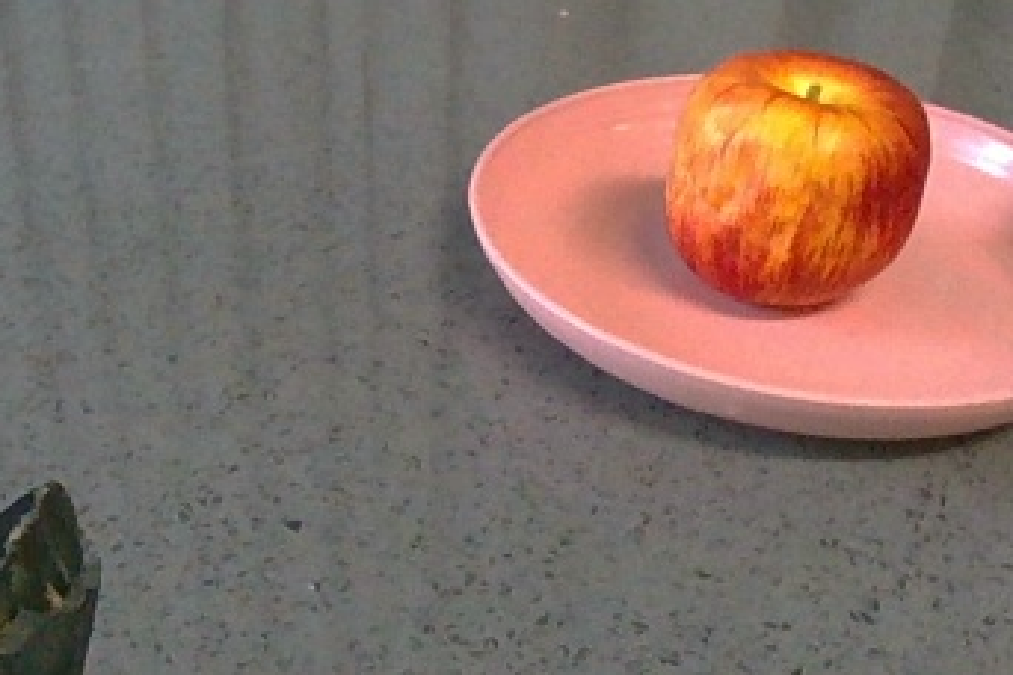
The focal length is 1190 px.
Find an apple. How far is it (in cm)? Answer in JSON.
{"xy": [801, 146], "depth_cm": 30.0}
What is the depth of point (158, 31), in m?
0.564
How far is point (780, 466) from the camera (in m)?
0.282
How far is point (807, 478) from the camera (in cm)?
27.9
